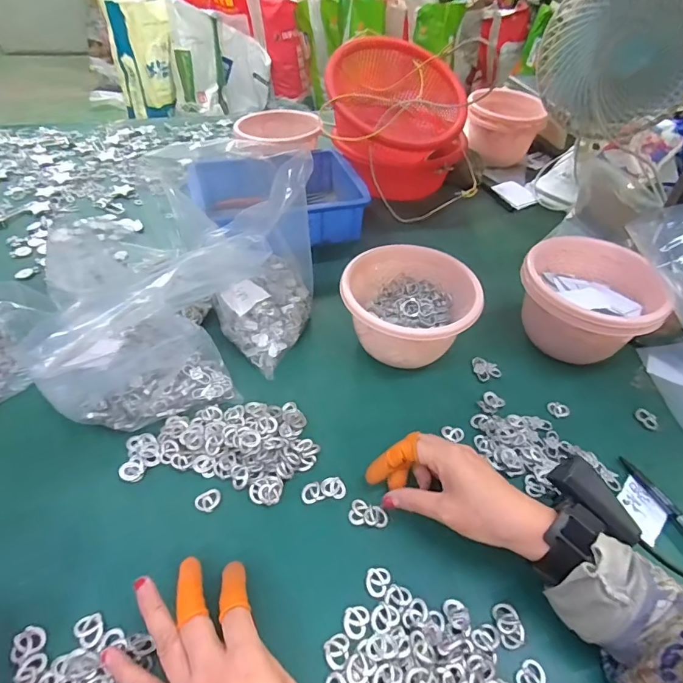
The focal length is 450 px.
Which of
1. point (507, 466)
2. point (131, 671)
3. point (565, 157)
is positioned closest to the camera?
point (131, 671)

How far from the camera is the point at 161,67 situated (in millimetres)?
2216

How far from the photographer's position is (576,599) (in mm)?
310

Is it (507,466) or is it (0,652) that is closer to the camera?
(0,652)

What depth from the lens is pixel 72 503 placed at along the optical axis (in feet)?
1.266

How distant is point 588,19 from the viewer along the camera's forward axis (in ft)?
1.972

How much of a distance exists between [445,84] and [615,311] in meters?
0.473

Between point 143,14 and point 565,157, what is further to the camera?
point 143,14

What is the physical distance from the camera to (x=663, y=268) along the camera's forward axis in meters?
0.450

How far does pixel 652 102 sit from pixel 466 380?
51.1cm

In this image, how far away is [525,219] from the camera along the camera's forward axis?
0.757 meters

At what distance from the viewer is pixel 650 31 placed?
0.575m

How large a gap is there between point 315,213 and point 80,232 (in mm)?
347

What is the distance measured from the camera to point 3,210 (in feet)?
2.242

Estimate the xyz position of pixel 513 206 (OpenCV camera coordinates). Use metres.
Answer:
(0.304, -0.239, 0.792)

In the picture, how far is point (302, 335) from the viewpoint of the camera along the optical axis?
1.791 feet

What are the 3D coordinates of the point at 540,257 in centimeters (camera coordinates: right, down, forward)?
(24.8, -10.4, 55.7)

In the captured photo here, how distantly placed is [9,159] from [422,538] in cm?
91.0

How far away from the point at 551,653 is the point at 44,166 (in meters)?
0.966

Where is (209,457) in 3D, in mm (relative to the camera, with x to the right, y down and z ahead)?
(-122, 107, 414)

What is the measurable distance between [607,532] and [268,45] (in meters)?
2.825

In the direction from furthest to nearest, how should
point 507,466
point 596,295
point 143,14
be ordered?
point 143,14
point 596,295
point 507,466
